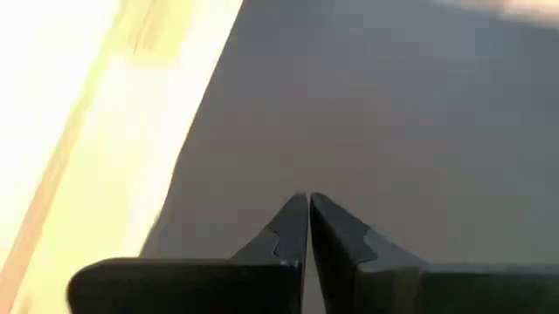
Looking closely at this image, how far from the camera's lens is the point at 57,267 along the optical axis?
0.478 ft

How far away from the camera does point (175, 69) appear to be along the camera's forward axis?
173 mm

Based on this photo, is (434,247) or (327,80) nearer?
(434,247)

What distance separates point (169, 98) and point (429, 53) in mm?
158

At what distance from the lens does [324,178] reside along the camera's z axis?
152 millimetres

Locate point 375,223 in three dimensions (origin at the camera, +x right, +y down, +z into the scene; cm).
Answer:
(4.8, 3.3, 14.5)

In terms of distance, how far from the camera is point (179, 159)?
0.519ft

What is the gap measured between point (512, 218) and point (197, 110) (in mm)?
179

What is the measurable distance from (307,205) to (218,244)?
0.235 ft

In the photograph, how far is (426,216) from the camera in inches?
5.71

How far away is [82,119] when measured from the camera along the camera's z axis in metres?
0.166

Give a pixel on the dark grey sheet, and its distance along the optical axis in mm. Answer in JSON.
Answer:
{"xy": [367, 104], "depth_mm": 162}

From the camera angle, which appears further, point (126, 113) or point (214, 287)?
point (126, 113)

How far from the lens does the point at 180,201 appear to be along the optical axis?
0.499ft

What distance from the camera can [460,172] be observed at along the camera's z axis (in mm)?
150

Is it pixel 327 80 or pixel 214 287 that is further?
pixel 327 80

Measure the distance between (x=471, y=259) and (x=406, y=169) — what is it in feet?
0.175

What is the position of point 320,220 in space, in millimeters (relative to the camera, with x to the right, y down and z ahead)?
(11, 18, 84)
